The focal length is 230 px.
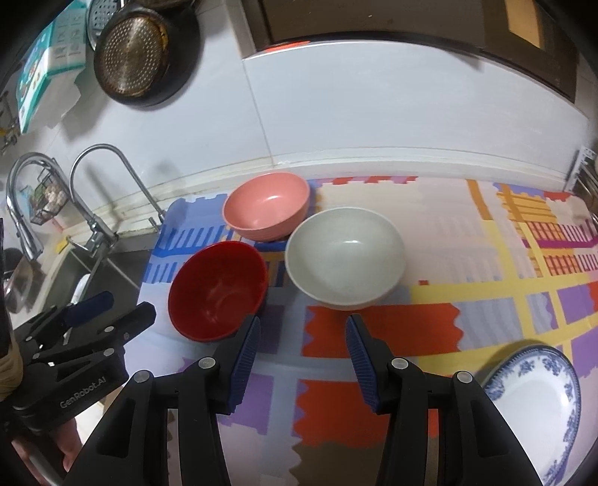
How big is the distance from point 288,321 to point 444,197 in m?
0.307

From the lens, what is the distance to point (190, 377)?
0.209 feet

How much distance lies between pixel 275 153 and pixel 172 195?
0.252m

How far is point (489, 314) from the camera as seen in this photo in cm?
20.1

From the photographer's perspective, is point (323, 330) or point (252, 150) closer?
point (323, 330)

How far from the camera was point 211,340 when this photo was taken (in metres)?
0.187

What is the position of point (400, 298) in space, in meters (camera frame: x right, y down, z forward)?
(0.111, 0.047, 0.242)

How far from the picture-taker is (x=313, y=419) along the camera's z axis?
0.598 feet

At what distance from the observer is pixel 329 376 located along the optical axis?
207 millimetres

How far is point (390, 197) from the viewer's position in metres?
0.333

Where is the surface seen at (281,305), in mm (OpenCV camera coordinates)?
(-24, 57, 266)

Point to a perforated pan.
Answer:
(130,56)

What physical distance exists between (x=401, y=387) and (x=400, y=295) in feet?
0.652

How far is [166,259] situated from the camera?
357mm

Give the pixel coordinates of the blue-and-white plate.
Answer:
(534, 403)

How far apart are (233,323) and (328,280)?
123 mm

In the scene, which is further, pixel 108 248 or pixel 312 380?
pixel 108 248

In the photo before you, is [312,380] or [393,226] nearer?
[312,380]

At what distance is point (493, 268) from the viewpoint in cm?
23.3

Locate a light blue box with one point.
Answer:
(48,67)
